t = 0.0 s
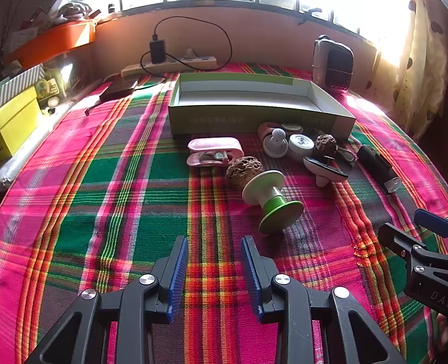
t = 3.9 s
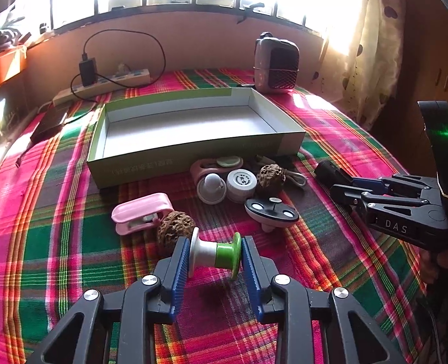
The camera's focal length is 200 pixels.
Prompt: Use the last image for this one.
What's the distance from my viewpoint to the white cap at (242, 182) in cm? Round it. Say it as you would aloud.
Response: seventeen centimetres

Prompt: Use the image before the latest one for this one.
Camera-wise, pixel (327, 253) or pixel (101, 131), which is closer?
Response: pixel (327, 253)

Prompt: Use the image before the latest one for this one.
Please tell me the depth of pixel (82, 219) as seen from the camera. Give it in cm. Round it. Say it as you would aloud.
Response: thirteen centimetres

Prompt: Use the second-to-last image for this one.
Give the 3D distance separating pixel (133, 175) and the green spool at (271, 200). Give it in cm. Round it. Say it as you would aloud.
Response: twelve centimetres

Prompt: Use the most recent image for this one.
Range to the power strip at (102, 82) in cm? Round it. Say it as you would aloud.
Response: thirty-seven centimetres

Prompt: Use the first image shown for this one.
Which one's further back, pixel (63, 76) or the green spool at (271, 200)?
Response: pixel (63, 76)

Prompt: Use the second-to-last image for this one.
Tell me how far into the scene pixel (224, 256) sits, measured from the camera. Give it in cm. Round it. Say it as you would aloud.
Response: twelve centimetres

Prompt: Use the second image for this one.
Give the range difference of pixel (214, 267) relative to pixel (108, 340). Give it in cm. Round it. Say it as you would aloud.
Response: six centimetres

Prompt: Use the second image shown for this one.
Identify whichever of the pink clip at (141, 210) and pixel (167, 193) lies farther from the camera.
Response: pixel (167, 193)

